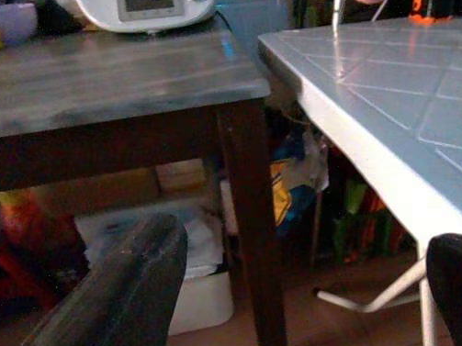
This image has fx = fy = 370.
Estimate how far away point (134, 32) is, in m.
0.774
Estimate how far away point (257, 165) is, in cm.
51.8
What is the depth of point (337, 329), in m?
1.003
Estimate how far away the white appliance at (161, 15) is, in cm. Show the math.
True size ≈ 23.8 cm
Edges: (85, 15), (211, 15)
Size in pixels = 211 - 85 = 126 px
Distance = focal length * true size / size in pixels = 370 * 23.8 / 126 = 69.9 cm
